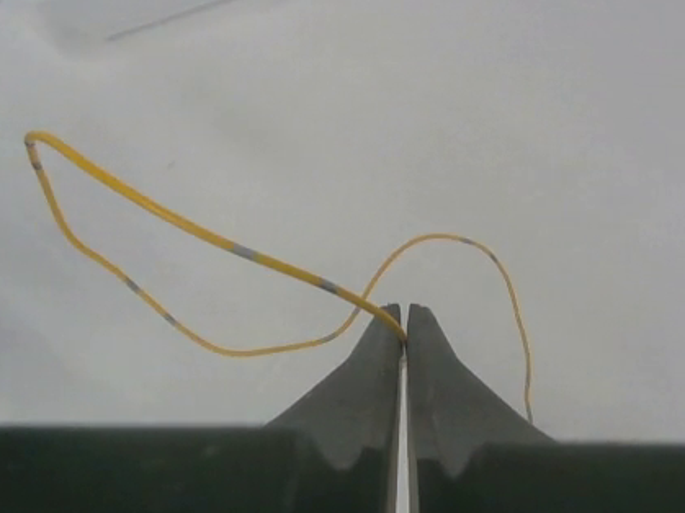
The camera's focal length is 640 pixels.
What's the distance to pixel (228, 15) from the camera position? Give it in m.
About 0.63 m
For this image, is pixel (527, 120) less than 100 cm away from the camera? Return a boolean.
True
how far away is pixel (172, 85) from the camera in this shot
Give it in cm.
About 62 cm
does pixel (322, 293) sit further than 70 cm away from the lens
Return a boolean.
False
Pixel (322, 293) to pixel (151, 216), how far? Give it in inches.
About 7 in
